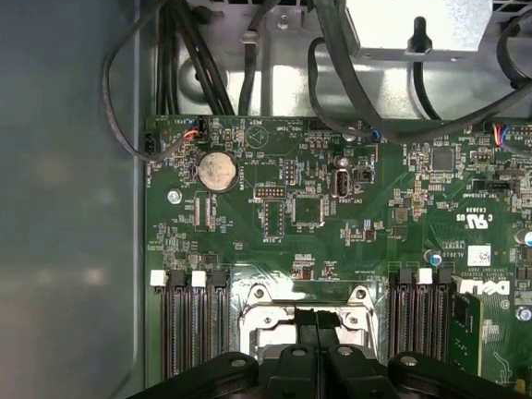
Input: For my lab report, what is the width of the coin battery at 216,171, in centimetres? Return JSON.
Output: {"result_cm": 2.3}
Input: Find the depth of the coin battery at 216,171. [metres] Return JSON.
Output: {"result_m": 0.194}
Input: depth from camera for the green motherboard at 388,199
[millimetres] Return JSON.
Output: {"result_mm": 203}
